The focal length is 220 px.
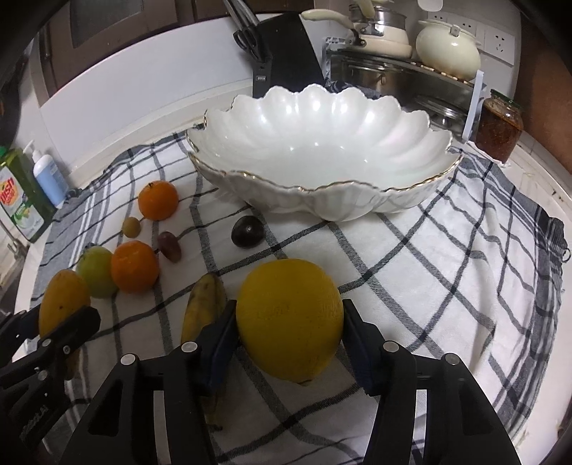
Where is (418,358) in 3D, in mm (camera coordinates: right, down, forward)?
(50, 44, 67)

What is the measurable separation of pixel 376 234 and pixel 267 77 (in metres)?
0.411

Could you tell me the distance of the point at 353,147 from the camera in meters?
0.273

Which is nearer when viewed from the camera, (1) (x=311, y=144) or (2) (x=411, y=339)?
(2) (x=411, y=339)

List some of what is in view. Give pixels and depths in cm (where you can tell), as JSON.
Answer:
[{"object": "yellow lemon", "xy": [289, 316], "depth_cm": 8.6}, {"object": "white scalloped bowl", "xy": [314, 200], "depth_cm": 13.1}, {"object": "jar", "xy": [498, 123]}, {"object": "checked cloth", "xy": [428, 257], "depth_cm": 16.3}]

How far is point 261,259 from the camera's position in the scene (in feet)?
0.576

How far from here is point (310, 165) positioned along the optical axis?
252 mm

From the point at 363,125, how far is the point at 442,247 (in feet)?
0.707

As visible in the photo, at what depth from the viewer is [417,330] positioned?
0.128m

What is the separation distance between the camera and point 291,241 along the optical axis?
184mm

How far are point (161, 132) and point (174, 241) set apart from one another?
1.292 ft

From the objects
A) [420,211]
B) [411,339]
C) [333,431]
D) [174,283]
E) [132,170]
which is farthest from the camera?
[132,170]

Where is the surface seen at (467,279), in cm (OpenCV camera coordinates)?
(15.5, 2.9, 14.5)

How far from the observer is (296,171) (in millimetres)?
243

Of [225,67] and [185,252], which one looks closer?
[185,252]

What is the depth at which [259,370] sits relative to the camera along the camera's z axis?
12.2 cm

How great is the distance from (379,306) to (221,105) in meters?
0.536

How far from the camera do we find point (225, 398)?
4.31 inches
